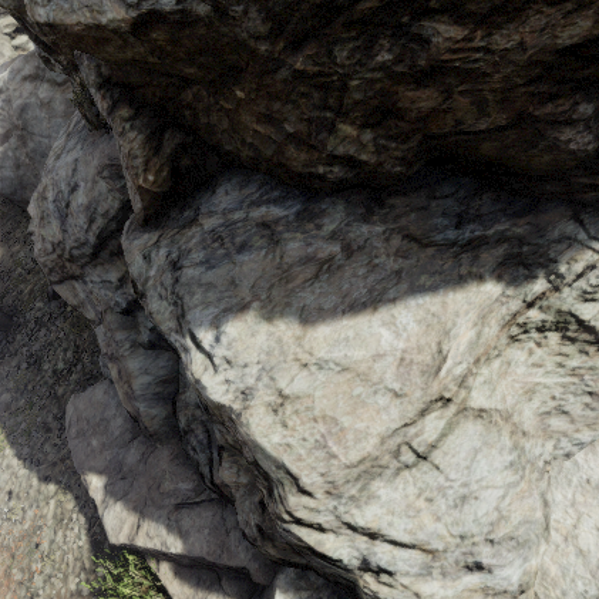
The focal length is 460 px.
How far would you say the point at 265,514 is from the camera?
400cm

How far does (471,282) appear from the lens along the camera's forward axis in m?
3.49

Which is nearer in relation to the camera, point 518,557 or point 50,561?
point 518,557

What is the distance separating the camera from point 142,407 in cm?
610

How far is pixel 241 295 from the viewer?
11.9 feet

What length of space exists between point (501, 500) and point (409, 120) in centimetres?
264

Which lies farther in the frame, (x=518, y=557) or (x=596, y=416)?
(x=596, y=416)

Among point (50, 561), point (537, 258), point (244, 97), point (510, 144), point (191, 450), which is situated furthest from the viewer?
point (50, 561)

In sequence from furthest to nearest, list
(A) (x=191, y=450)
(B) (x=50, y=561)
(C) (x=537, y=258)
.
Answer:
(B) (x=50, y=561), (A) (x=191, y=450), (C) (x=537, y=258)

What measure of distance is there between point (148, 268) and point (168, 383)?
8.23 feet

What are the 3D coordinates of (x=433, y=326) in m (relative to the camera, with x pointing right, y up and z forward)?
(0.94, -0.19, 3.40)

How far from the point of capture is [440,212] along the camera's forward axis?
3.55 metres

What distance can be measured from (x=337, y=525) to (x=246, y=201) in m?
2.64

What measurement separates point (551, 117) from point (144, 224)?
3451 mm

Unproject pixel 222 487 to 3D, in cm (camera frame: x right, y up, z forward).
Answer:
(-84, -201, 486)

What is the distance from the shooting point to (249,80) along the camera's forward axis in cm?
299

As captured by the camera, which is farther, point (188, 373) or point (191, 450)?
point (191, 450)

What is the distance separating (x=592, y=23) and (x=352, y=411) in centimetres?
247

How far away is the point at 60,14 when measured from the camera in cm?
288

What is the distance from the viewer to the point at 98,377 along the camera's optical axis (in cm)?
845

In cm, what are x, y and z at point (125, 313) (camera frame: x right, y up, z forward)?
(-254, -20, 638)

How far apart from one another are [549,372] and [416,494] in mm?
1338

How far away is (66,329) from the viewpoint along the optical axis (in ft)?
31.6
